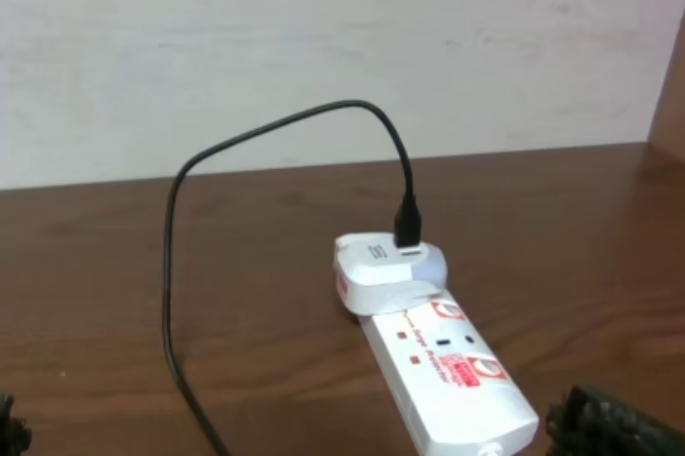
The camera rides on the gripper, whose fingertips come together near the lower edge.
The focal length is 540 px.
Input: how much distance between gripper fingers and the socket at pixel <438, 364>
Report lengths in inches.
Output: My estimate: 9.1 inches.
